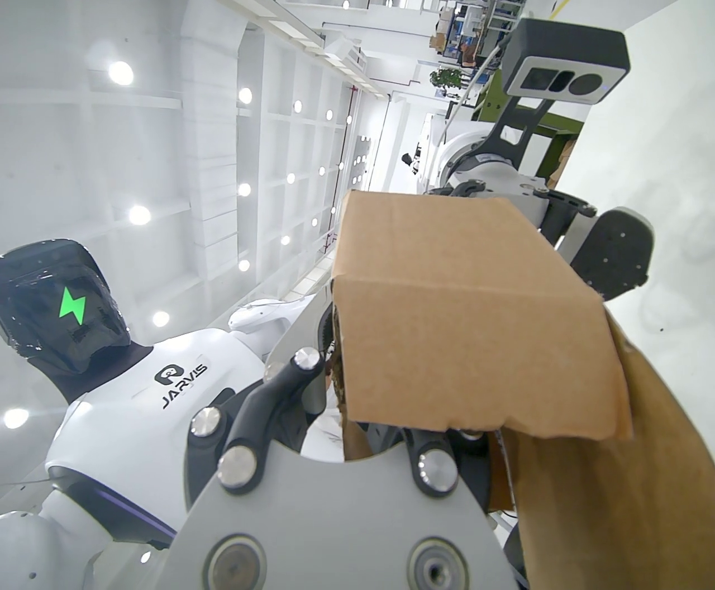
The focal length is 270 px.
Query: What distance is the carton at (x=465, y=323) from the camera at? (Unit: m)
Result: 0.066 m, roughly.
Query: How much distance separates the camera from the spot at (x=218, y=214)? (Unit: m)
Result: Depth: 4.511 m.
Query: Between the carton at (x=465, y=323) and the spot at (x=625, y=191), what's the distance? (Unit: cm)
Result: 43.6 cm or so.
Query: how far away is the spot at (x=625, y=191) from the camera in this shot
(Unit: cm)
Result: 32.1 cm from the camera.
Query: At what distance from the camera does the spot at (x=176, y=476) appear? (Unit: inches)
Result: I'd estimate 11.2 in.
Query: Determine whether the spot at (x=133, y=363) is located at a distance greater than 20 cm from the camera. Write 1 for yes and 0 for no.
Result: 1
